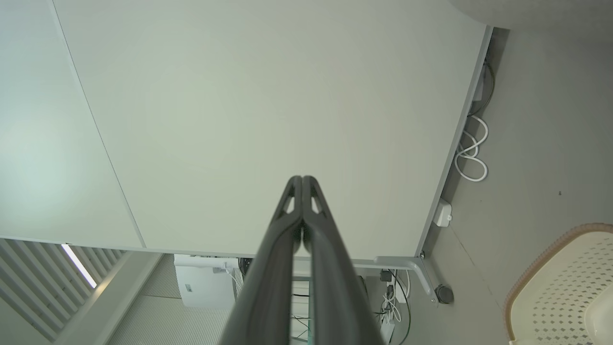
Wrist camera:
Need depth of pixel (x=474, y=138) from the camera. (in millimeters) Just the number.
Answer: 725
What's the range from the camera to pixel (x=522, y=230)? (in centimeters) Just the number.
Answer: 54.6
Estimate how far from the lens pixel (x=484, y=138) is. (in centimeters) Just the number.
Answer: 68.0
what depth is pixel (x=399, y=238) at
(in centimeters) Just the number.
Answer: 92.6
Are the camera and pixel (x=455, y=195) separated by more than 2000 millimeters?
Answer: Nope
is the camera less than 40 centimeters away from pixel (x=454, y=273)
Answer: Nope
